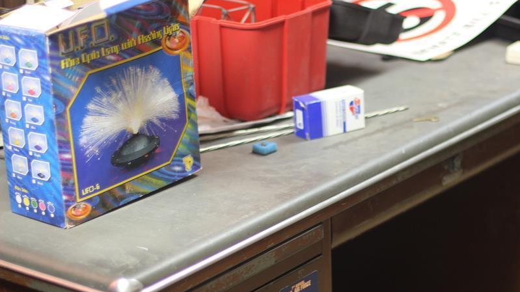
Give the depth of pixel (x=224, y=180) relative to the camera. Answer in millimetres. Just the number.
2375
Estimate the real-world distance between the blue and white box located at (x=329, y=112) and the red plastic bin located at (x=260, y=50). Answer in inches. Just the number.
6.4
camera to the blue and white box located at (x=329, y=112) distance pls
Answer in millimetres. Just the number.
2547
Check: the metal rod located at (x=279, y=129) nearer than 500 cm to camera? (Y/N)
Y
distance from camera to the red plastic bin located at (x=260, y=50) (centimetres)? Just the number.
255.7
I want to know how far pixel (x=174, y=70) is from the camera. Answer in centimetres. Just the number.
229.4
